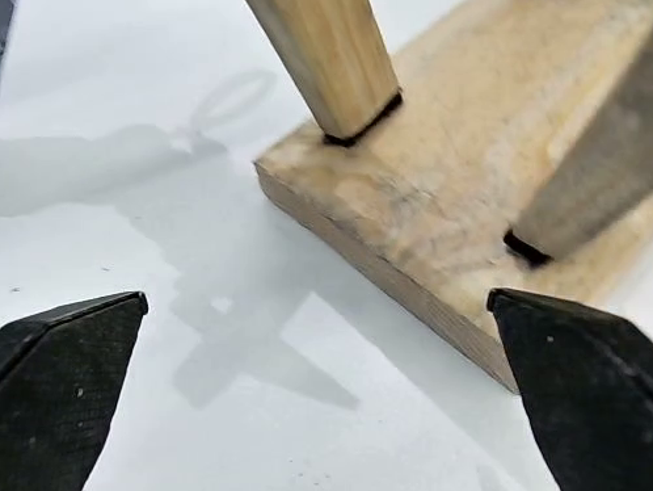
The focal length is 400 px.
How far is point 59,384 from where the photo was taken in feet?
0.22

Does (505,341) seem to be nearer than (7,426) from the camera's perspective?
No

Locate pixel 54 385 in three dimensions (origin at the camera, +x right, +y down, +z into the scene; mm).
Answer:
(-47, 24, 66)

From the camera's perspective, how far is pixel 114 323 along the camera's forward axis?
0.282ft

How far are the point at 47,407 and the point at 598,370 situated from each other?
9.0 centimetres

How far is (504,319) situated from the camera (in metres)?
0.10

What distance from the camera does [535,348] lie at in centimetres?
8.0

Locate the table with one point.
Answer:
(102,95)

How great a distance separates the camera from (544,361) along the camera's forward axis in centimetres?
7.7

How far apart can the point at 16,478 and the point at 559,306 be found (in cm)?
10.1

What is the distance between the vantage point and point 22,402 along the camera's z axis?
59 mm

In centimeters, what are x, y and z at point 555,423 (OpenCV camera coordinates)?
(4.2, 3.3, 7.2)

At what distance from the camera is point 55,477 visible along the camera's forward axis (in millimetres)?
64

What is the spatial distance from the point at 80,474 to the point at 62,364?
0.02 meters

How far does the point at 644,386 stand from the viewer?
0.186 feet

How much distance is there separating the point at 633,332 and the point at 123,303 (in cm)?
10.2
